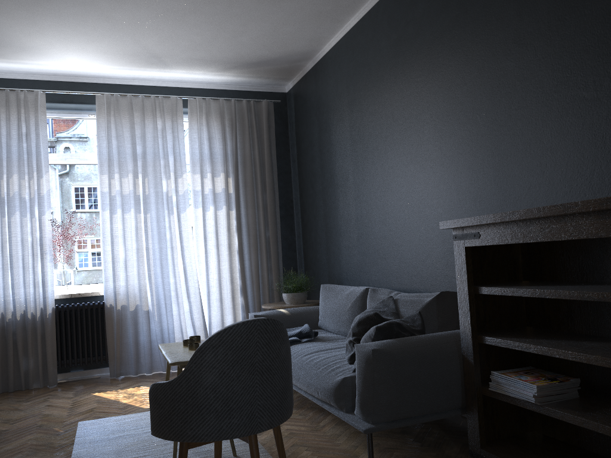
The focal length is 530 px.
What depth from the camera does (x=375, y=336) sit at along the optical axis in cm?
271

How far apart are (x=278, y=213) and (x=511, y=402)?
3.81 meters

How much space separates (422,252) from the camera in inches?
143

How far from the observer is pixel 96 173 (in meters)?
5.52

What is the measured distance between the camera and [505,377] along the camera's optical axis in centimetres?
236

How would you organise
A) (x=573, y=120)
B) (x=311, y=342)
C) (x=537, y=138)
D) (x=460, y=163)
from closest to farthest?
(x=573, y=120)
(x=537, y=138)
(x=460, y=163)
(x=311, y=342)

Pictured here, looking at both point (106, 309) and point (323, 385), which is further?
point (106, 309)

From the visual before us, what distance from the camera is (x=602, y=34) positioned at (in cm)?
226

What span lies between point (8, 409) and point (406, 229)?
338 cm

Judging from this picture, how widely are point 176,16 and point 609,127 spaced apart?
129 inches

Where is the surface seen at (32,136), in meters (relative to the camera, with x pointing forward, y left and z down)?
(5.00, 2.58, -0.95)

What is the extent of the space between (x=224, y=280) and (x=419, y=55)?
303cm

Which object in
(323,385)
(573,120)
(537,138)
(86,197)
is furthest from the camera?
(86,197)

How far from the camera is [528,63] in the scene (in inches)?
104

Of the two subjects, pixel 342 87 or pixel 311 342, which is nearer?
pixel 311 342

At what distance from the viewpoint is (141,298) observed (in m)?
5.19

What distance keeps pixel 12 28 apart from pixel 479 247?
12.9 ft

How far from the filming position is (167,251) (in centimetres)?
532

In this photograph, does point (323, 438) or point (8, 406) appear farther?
point (8, 406)

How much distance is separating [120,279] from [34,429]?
1.81 meters

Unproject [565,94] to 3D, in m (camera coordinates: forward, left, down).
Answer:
(2.45, -1.20, -0.66)

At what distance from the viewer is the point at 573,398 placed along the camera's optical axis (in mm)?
2226

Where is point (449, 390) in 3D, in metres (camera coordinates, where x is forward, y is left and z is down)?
(2.60, -0.70, 0.75)
